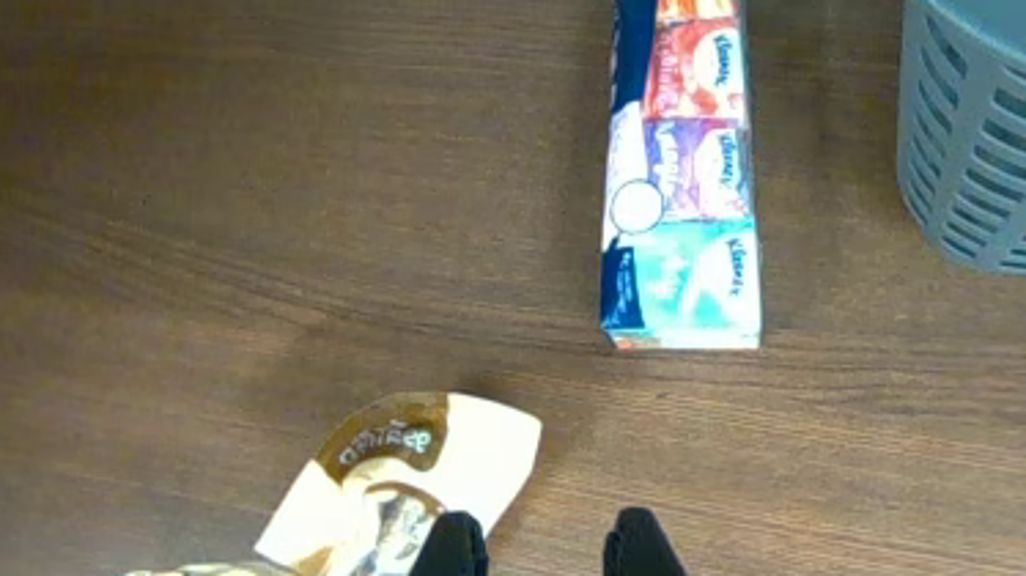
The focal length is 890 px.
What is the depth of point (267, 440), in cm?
48.9
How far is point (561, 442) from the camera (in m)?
0.458
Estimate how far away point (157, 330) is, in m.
0.524
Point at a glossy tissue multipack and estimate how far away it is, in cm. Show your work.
Position in the image: (678, 111)
Edges: (610, 101), (747, 101)
Apparent size = 747 - 610 = 137 px
Actual size: about 6.8 cm
Distance = focal length * actual size / apparent size = 890 * 6.8 / 137 = 44.2 cm
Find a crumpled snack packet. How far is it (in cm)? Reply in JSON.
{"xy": [330, 558], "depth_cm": 41.4}
